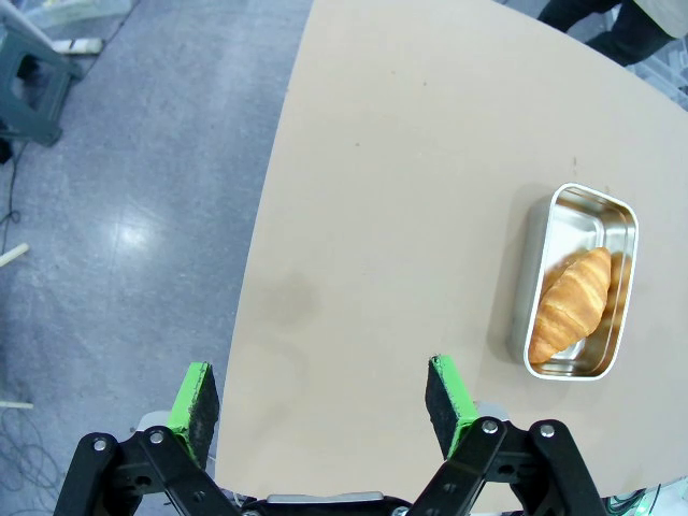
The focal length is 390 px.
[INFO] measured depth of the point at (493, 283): 37.3 cm
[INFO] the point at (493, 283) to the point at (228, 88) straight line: 111.5 cm
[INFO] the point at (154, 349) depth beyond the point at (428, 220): 80.9 cm
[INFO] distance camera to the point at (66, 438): 117.7 cm
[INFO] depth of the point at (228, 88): 115.7 cm
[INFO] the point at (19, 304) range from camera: 115.2 cm
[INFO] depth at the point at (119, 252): 115.6 cm
